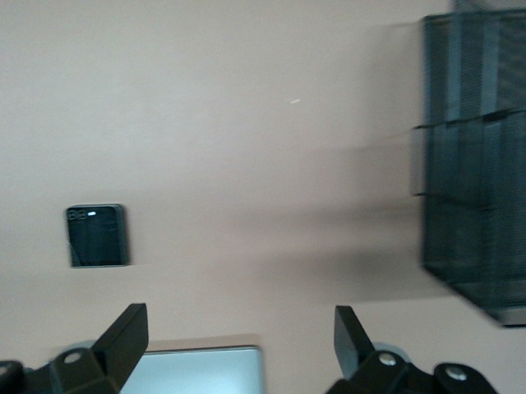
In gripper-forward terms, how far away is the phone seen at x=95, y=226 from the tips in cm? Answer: In the gripper's forward direction, the gap from the tips to the phone seen at x=95, y=226 measures 25.9 centimeters.
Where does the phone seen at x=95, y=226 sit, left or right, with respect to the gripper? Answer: Aligning the TCP with the phone seen at x=95, y=226 requires a shift to the left.
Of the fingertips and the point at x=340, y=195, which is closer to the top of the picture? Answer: The point at x=340, y=195 is nearer the top of the picture than the fingertips.
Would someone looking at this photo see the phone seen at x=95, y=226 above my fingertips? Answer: Yes.
